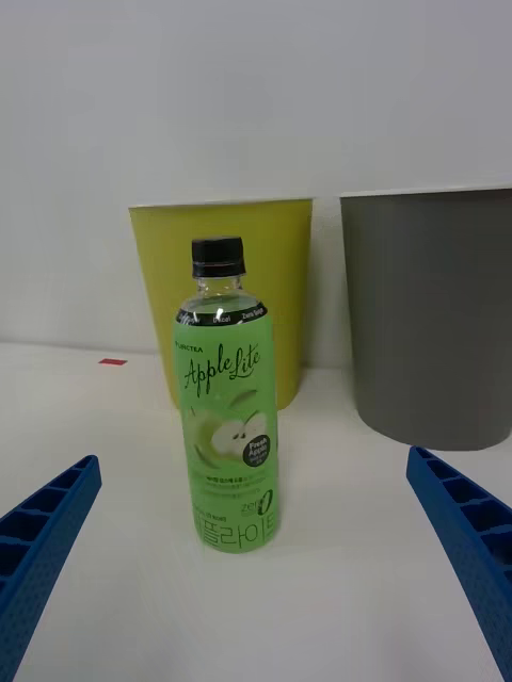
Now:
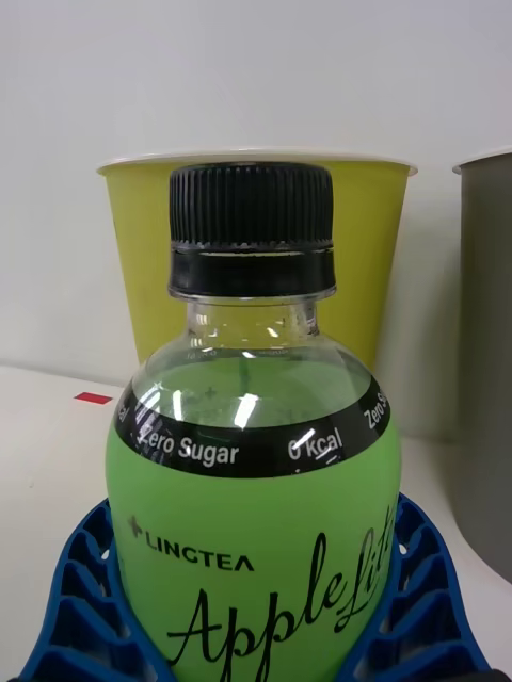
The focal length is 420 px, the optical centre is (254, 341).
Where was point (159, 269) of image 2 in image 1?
[168, 265]
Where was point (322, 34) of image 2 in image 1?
[261, 103]
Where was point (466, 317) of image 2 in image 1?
[347, 284]
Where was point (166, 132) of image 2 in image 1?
[158, 166]
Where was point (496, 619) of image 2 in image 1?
[365, 448]
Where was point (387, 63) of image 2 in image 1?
[303, 122]
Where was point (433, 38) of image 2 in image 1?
[330, 108]
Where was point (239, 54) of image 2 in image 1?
[206, 114]
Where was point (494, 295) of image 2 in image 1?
[355, 271]
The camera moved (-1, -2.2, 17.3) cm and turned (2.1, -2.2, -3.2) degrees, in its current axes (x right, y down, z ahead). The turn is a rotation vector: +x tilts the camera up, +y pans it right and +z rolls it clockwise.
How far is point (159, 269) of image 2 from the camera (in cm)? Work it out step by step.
Match in image 1: (168, 265)
Lens distortion: small
With the camera's turn undone = (168, 265) rotated by (-2.1, 2.2, 3.2) degrees = (189, 277)
Parallax in x = 189 - 159 = 30 px
Pixels from centre = 189 - 254 = -65 px
Depth = (focal length * move right - pixels from centre * move ahead) / parallax = (420 * (-1) - (-65) * 17.3) / 30 = (-420 - (-1124.5)) / 30 = 704.5 / 30 = 23.5 cm
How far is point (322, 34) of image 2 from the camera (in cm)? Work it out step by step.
Match in image 1: (261, 103)
Lens distortion: too large to triangulate
Depth ~ 31.7 cm
